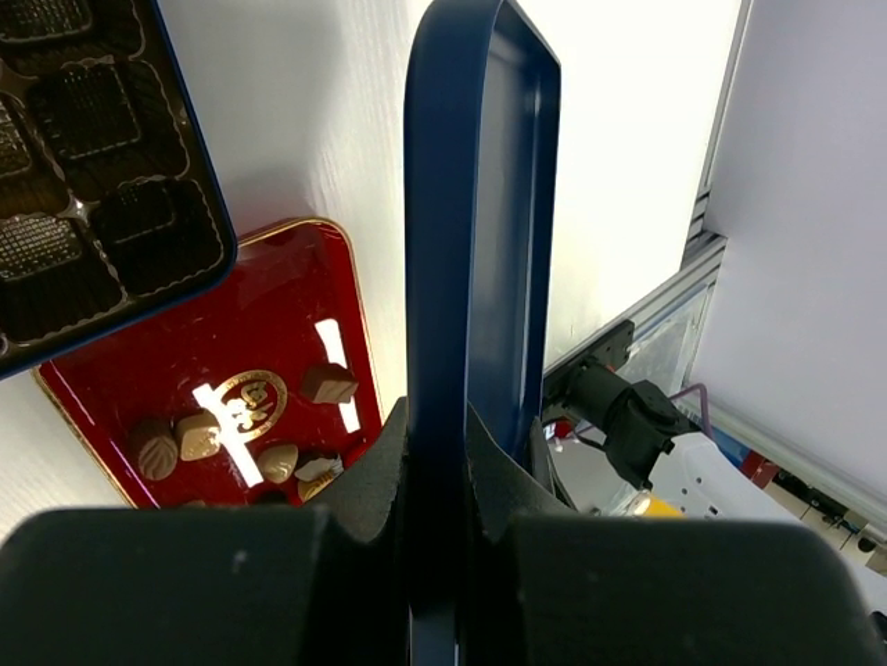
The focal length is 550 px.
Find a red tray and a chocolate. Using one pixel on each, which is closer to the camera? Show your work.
Red tray: pixel (153, 354), depth ~ 29.0 cm
Chocolate: pixel (329, 382), depth ~ 36.4 cm
Comparison: 29.0 < 36.4
Closer: red tray
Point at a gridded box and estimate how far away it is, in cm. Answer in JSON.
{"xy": [97, 139], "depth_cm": 22.5}
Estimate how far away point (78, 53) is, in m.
0.184
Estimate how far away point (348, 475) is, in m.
0.089
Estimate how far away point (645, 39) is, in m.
0.429
